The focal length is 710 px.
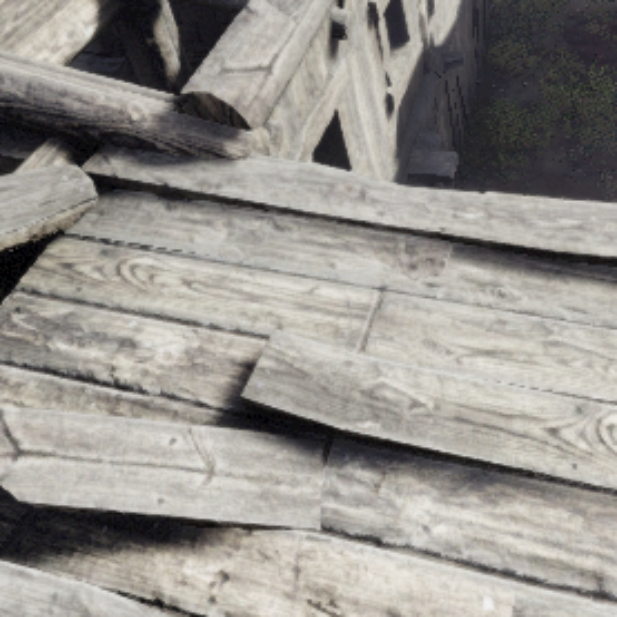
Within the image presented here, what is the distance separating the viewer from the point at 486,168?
11.4 m

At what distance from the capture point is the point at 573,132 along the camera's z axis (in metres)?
11.5

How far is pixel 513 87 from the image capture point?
12.6 m

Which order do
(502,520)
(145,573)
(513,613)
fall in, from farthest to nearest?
(145,573) → (502,520) → (513,613)

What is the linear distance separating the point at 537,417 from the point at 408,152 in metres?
5.38

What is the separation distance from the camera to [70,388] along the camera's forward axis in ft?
13.6

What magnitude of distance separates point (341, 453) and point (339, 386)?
30 cm

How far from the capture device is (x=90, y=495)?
357cm

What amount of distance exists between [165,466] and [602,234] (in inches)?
96.3

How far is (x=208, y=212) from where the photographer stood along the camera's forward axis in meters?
4.64

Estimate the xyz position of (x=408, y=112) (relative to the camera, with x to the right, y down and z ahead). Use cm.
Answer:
(123, -242, 852)

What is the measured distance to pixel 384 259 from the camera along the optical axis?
414 cm

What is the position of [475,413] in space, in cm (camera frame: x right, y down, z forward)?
(80, 48, 344)

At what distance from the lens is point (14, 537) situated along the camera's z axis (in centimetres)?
374

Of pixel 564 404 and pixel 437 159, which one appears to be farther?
pixel 437 159

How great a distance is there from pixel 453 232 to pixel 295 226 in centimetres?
98

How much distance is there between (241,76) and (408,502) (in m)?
2.88

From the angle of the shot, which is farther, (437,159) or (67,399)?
(437,159)

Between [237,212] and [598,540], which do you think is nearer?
[598,540]

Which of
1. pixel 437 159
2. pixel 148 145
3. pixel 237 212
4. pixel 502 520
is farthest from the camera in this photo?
pixel 437 159

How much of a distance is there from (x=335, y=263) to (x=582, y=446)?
1.69 metres

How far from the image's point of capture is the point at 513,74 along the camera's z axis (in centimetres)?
1285

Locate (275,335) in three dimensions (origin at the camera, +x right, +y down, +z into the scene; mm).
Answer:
(-136, 104, 3866)
